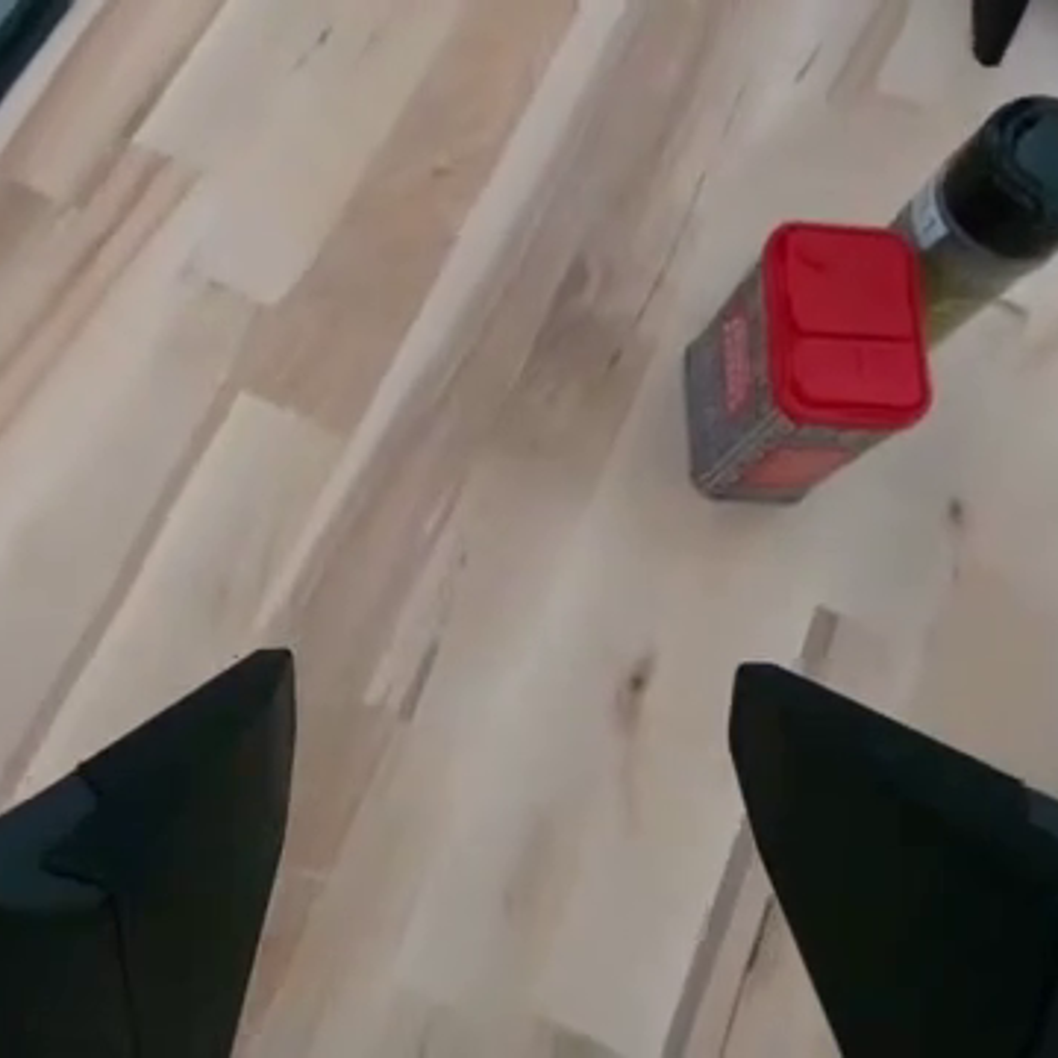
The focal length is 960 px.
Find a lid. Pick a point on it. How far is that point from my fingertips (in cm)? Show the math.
Where the fingertips would meet: at (523, 698), depth ≈ 10.9 cm
Lid: at (841, 268), depth ≈ 28.7 cm
Forward = object depth - fingertip depth = 28.7 - 10.9 = 17.8 cm
Right of the fingertips ≈ 11.4 cm
Down from the fingertips ≈ -9.9 cm
Straight-line distance = sqrt(forward^2 + right^2 + down^2) = sqrt(17.8^2 + 11.4^2 + (-9.9)^2) = 23.3 cm
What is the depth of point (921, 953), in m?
0.073
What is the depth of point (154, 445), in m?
0.339
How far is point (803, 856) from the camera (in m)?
0.090
